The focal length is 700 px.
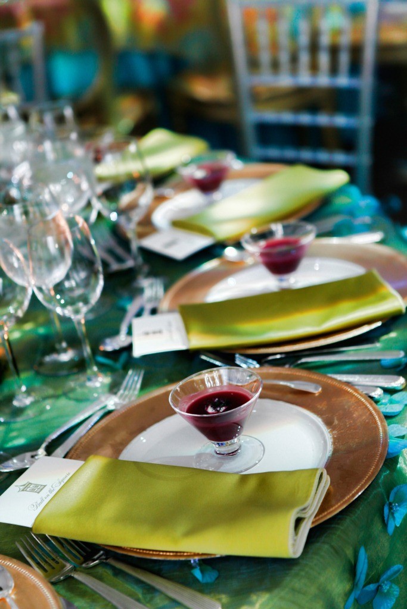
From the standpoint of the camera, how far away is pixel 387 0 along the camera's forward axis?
3119 millimetres

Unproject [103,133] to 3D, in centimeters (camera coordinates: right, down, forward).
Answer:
(-31, -53, 216)

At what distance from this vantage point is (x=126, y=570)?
0.66m

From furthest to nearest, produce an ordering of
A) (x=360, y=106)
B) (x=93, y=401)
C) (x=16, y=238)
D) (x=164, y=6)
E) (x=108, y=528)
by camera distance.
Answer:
(x=164, y=6), (x=360, y=106), (x=16, y=238), (x=93, y=401), (x=108, y=528)

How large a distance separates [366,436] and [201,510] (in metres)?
0.20

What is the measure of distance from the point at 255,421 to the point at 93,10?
336 centimetres

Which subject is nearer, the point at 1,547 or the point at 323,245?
the point at 1,547

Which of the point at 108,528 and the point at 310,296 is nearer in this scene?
the point at 108,528

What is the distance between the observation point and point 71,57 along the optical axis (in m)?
4.05

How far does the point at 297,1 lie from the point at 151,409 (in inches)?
68.8

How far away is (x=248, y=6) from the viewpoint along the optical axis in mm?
2367

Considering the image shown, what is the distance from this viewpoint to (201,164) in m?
1.63

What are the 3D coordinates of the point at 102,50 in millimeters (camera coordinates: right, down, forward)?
(-544, -1377, 3781)

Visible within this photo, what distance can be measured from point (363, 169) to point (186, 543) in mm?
1959

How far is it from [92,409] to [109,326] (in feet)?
0.84

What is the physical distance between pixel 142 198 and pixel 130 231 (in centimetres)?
7

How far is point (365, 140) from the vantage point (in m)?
2.34

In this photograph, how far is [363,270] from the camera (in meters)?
1.17

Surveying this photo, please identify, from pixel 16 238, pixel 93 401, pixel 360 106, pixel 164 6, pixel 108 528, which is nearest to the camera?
pixel 108 528

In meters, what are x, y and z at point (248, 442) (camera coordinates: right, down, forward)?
(0.05, 0.16, 0.80)

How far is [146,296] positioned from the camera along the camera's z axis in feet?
4.08

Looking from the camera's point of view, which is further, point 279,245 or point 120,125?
point 120,125

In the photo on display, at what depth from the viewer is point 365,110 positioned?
7.39 feet
